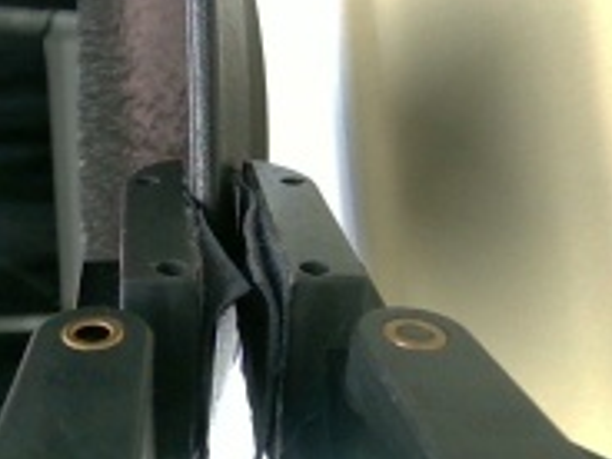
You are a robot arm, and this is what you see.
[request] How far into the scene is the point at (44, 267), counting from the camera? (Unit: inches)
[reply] 66.7 inches
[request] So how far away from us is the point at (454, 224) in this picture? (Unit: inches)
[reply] 10.1 inches
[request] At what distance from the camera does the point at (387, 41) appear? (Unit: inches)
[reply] 11.1 inches
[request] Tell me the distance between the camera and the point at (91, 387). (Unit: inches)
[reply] 2.7 inches
